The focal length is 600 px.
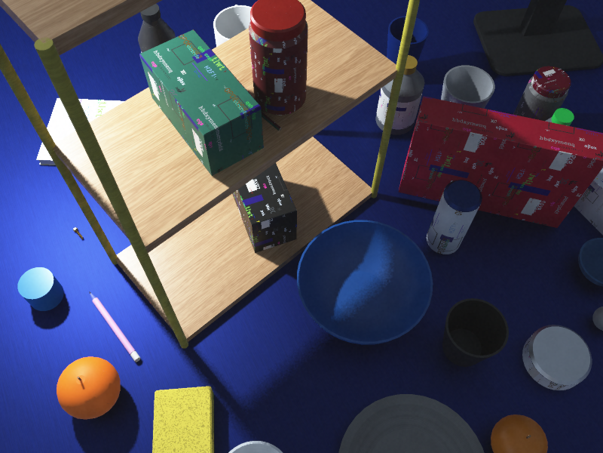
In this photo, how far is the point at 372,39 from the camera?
3.823 ft

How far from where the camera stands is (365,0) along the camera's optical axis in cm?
122.2

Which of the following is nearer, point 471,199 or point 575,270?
point 471,199

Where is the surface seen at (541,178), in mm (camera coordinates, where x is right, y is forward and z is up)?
(347, 865, 69)

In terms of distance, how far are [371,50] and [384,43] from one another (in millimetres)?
437

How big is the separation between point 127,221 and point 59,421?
0.397 m

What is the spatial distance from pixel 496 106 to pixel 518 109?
7.0 cm

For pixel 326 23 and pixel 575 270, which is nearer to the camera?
pixel 326 23

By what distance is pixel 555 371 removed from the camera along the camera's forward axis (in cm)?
80.2

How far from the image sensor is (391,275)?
0.900m

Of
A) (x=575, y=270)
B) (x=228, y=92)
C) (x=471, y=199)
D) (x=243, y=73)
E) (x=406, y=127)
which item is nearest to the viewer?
(x=228, y=92)

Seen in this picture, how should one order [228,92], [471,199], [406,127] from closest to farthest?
[228,92] → [471,199] → [406,127]

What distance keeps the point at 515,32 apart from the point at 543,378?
27.21 inches

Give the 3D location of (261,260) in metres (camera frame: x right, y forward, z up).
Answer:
(-0.060, 0.905, -0.052)

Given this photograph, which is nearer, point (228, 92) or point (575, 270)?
point (228, 92)

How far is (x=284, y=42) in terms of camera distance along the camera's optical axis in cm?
60.1

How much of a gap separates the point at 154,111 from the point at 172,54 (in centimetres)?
8.0

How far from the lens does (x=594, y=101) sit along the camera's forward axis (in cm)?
109.1

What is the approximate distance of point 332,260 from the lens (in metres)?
0.904

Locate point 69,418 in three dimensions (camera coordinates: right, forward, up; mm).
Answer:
(-309, 798, -256)

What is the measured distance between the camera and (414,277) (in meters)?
0.875

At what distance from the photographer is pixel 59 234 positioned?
3.079 ft

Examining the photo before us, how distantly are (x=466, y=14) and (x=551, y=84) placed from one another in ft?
1.088
